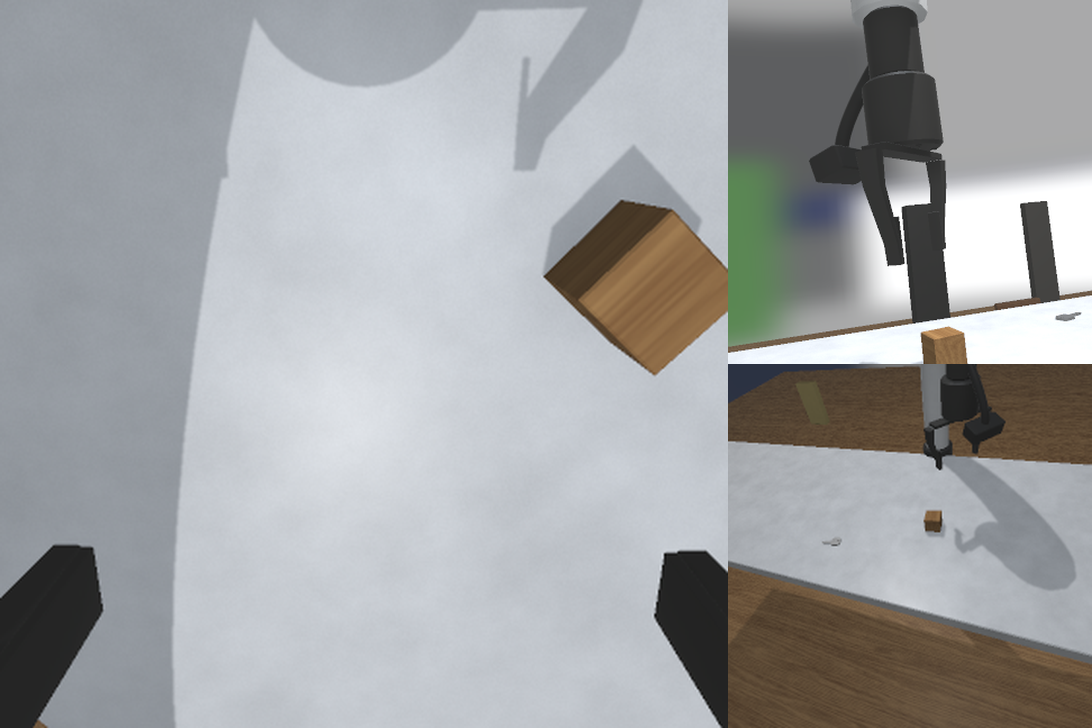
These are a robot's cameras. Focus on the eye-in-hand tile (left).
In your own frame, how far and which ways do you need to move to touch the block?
right: 7.6 cm, then up: 2.9 cm, then forward: 9.0 cm
